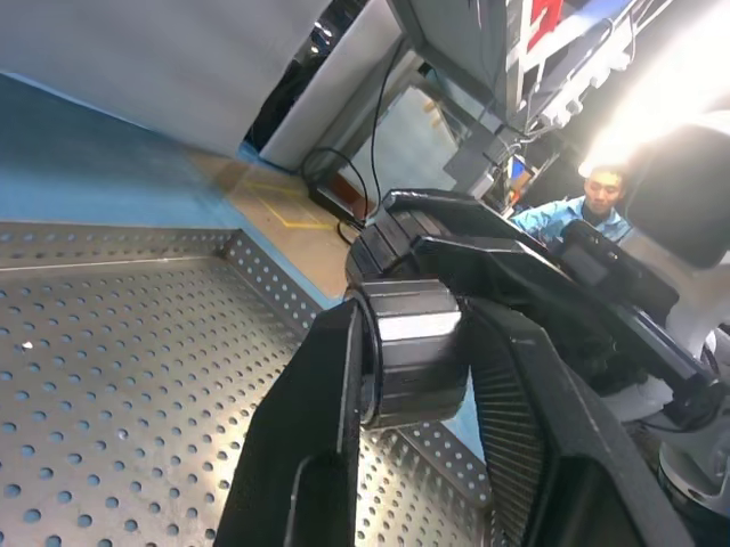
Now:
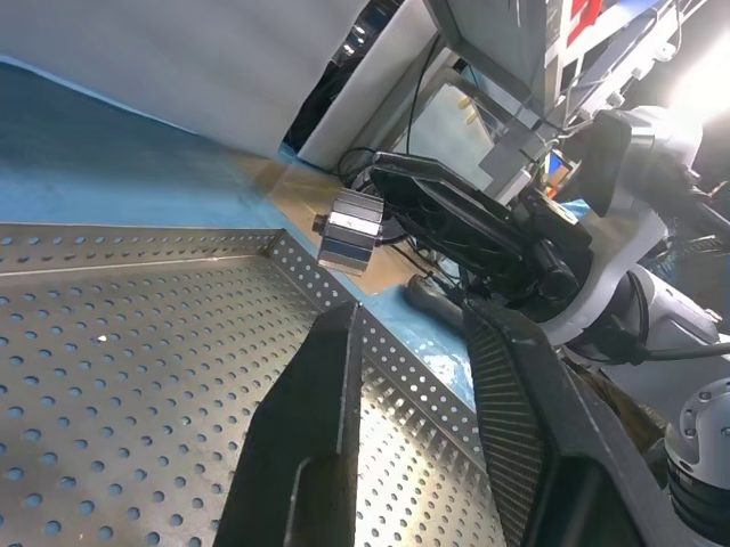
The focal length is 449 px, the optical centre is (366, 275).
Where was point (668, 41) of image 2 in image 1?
[624, 51]
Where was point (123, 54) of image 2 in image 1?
[68, 42]
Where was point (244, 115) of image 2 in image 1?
[202, 112]
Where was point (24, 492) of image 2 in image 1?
out of view
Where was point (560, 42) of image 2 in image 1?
[520, 47]
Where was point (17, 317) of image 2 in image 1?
out of view
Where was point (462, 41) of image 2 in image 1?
[426, 44]
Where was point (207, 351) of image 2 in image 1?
[152, 356]
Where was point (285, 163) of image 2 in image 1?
[247, 163]
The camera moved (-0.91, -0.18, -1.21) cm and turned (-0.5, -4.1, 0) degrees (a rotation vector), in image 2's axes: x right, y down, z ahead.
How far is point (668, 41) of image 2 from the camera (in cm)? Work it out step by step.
In image 1: (624, 51)
Lens distortion: small
Corrected for the turn = (624, 51) rotated by (0.5, 4.1, 0) degrees = (670, 36)
Disparity in y = 36 - 41 = -5 px, too small to triangulate
Estimated depth ≈ 91.8 cm
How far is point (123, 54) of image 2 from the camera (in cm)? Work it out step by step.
In image 1: (68, 42)
Lens distortion: too large to triangulate
Estimated depth ≈ 54.3 cm
